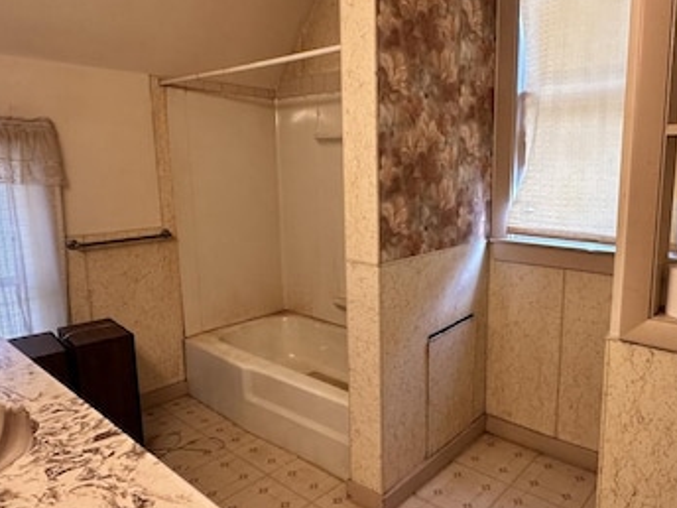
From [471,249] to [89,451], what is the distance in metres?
1.65

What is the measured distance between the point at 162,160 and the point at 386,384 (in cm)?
193

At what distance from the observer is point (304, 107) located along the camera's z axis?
3123 mm

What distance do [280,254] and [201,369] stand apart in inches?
36.7

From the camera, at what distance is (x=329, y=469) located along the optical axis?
2.25 metres

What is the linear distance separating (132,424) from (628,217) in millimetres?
2432

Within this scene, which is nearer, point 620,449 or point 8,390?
point 620,449

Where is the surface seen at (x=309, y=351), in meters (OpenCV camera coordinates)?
(-0.13, 0.64, 3.25)

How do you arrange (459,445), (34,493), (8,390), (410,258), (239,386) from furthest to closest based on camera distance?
(239,386)
(459,445)
(410,258)
(8,390)
(34,493)

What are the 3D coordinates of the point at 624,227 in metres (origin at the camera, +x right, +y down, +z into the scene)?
(0.63, -0.06, 0.92)

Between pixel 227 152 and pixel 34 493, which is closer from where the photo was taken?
pixel 34 493

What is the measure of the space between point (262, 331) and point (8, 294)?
1.33 meters

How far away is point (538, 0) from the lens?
6.53 ft

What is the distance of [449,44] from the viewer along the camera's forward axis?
1930mm

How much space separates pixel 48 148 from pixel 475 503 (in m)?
2.58

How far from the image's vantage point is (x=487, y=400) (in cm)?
244

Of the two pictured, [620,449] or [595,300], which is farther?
[595,300]

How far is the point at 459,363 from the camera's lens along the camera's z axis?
2230mm

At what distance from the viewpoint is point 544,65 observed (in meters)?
2.01

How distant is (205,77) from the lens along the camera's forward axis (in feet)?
9.28

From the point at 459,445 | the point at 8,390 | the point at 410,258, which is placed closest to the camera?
the point at 8,390

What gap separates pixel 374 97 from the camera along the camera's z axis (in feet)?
5.48

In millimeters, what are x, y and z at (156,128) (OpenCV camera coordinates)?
(-982, -724, 2933)
